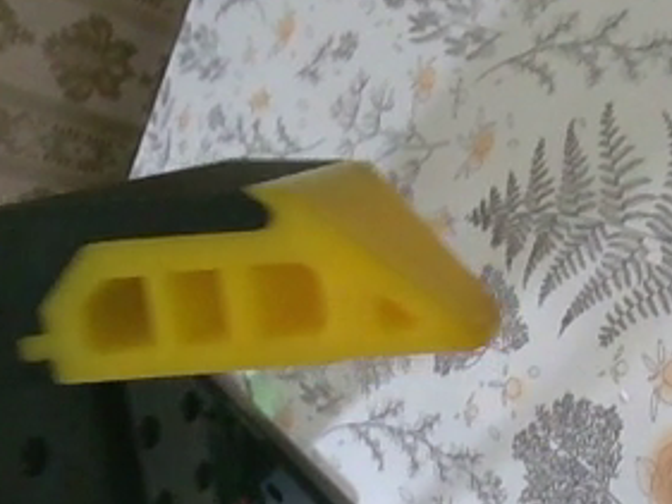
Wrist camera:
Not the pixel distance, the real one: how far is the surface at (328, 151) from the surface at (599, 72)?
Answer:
18.3 cm
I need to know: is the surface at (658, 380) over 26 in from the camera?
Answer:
No
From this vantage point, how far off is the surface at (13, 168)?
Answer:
76.4 cm
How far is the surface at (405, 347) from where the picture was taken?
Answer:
13.0 cm
